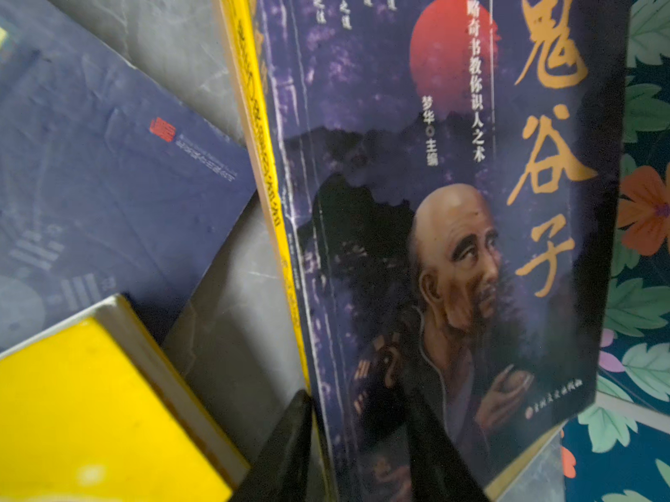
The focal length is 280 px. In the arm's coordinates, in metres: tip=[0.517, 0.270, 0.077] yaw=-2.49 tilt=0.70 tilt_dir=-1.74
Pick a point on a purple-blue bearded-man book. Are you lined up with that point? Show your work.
Purple-blue bearded-man book: at (435, 195)
Where the gripper would land if it went straight down: (351, 403)
Gap right in the image ~ 0.026 m
Gap up in the image ~ 0.065 m
Image right, in the arm's axes = (cos(yaw), sin(yaw)) = (cos(-2.49), sin(-2.49)) = (-0.795, -0.606)
Image up, in the arm's axes = (-sin(yaw), cos(yaw)) = (0.606, -0.795)
Move = gap right * image right + gap up * image up = 0.026 * (-0.795, -0.606) + 0.065 * (0.606, -0.795) = (0.019, -0.067) m
Target = tip + move = (0.517, 0.270) + (0.019, -0.067) = (0.536, 0.203) m
Length of the move = sqrt(0.019**2 + (-0.067)**2) = 0.070 m
Lined up (within 0.02 m)? 0.070 >= 0.02, so no
